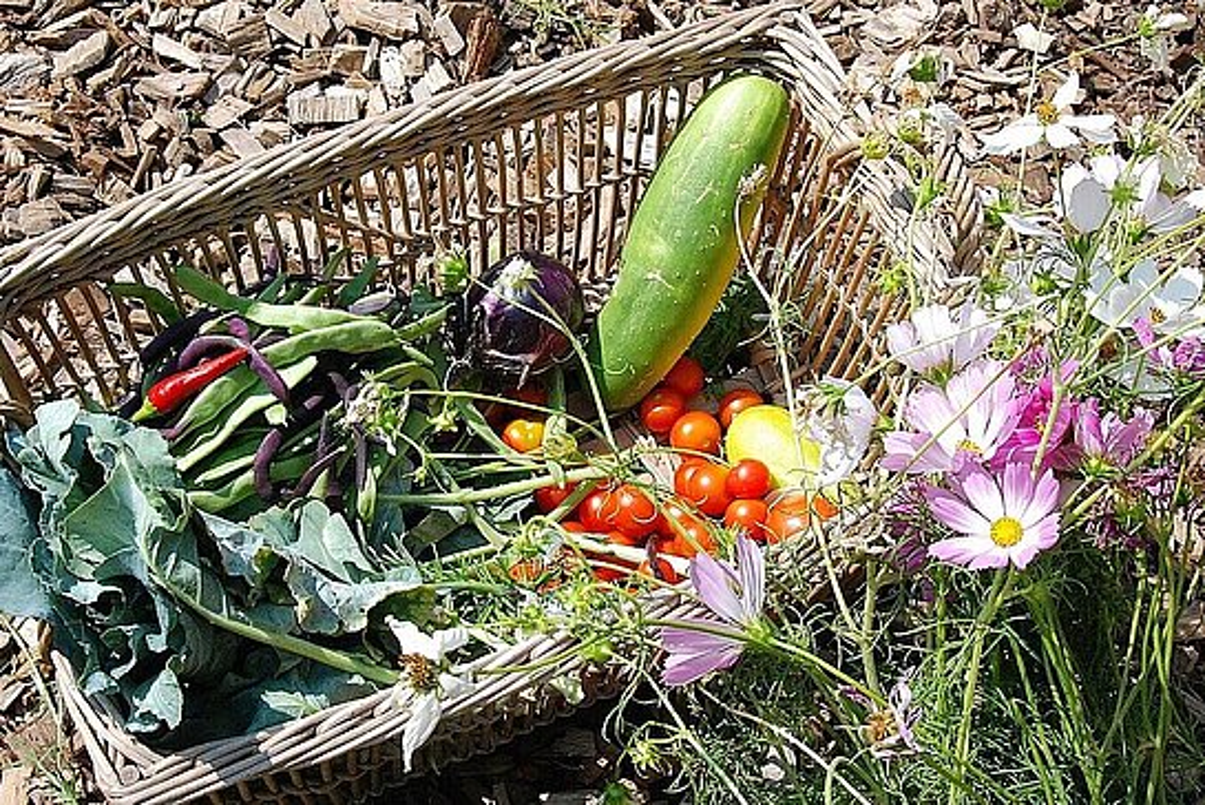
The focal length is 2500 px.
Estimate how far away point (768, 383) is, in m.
1.735
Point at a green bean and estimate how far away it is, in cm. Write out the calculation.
Location: (286, 357)
Opposite edges: (177, 425), (383, 321)
Apparent span = sqrt((383 - 177)**2 + (425 - 321)**2) = 231 px
Physical span ~ 14.0 cm
Distance = focal length * physical span / apparent span = 2500 * 14.0 / 231 = 151.5 cm
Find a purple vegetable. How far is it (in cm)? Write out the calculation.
Location: (522, 315)
Opposite edges: (485, 368), (558, 264)
Apparent span = sqrt((558 - 485)**2 + (368 - 264)**2) = 127 px
Physical span ~ 8.1 cm
Distance = focal length * physical span / apparent span = 2500 * 8.1 / 127 = 159.4 cm
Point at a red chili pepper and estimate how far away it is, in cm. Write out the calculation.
Location: (186, 383)
Opposite edges: (133, 416), (246, 350)
Apparent span = sqrt((246 - 133)**2 + (416 - 350)**2) = 131 px
Physical span ~ 7.9 cm
Distance = focal length * physical span / apparent span = 2500 * 7.9 / 131 = 150.8 cm
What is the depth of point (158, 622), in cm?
142.7
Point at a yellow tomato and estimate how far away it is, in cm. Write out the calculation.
Location: (772, 445)
Opposite edges: (732, 419), (814, 472)
Apparent span = sqrt((814 - 732)**2 + (472 - 419)**2) = 98 px
Physical span ~ 6.4 cm
Distance = focal length * physical span / apparent span = 2500 * 6.4 / 98 = 163.3 cm
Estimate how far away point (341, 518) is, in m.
1.492
